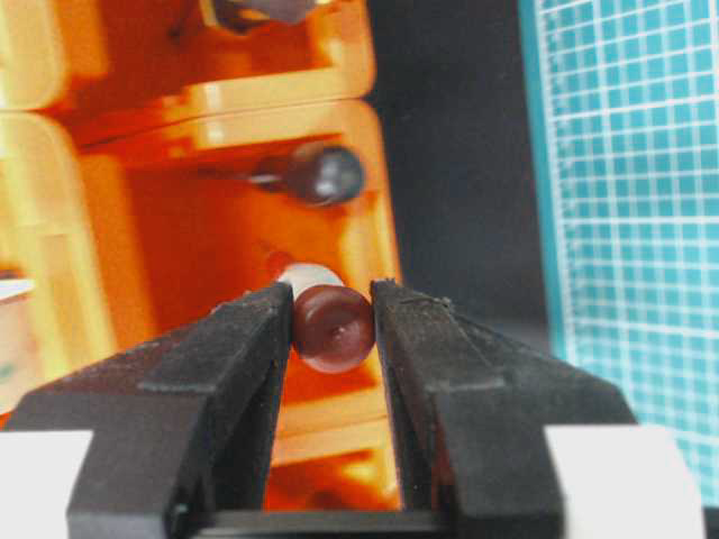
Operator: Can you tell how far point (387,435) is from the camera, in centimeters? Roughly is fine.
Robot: 24 centimeters
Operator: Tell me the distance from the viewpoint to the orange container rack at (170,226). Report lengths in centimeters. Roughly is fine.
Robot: 36 centimeters
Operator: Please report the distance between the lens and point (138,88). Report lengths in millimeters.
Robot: 349 millimeters
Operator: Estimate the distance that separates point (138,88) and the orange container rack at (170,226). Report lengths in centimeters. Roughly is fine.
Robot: 7 centimeters
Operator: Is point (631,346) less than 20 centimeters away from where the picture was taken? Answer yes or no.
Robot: no
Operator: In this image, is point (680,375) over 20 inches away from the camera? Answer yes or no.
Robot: no
